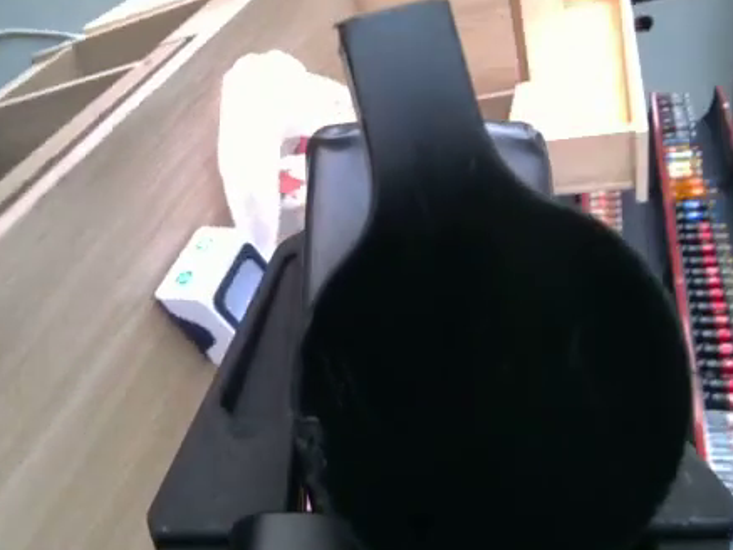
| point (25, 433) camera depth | 35.9 cm. |
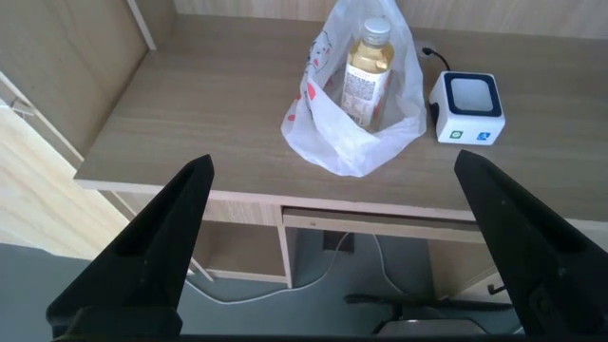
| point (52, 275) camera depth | 108.7 cm. |
